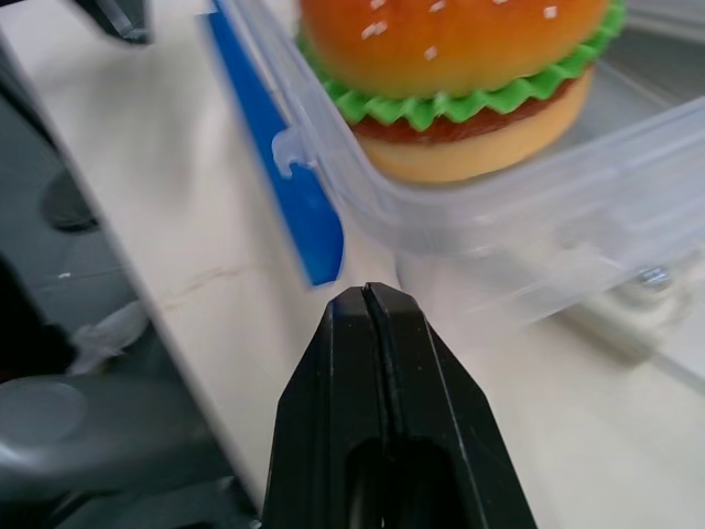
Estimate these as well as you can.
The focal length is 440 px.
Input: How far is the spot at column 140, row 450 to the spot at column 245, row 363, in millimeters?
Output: Approximately 241 millimeters.
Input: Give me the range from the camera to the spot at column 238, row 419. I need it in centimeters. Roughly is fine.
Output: Close to 15 centimeters.
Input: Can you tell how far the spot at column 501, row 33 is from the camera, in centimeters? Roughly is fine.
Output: I'd estimate 11 centimeters.
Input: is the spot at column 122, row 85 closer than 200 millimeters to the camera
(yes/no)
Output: no
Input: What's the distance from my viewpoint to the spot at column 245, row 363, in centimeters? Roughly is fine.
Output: Looks like 16 centimeters.
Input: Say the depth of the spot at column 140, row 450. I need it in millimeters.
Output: Maybe 338 millimeters.
